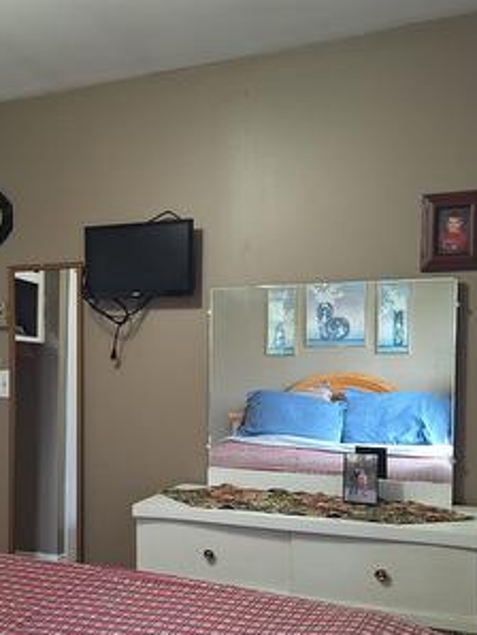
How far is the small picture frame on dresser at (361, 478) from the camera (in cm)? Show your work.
Endpoints: (361, 453), (361, 504)
Physical size ≈ 17.2 cm
Size in the image = 504 - 453 = 51 px
Focal length ≈ 710 px
Distance = focal length × physical size / size in the image = 710 × 17.2 / 51 = 239.5 cm
